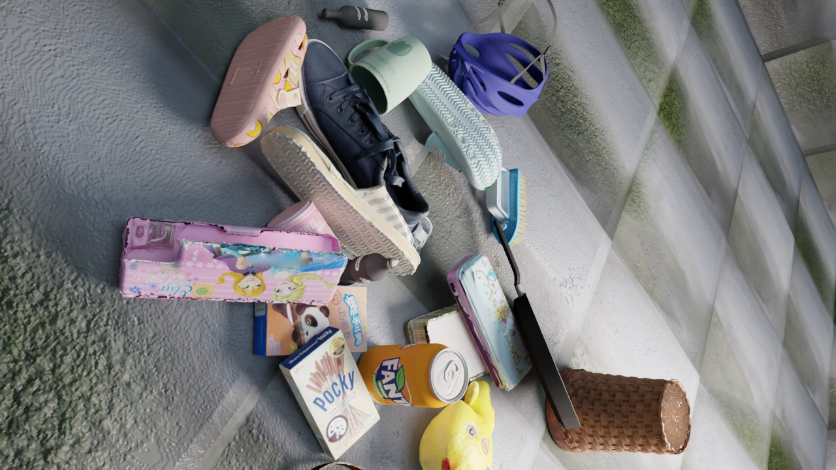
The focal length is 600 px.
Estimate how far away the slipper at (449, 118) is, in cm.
96.4
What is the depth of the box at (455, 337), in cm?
93.1
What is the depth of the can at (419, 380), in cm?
78.1
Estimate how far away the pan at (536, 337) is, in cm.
98.2
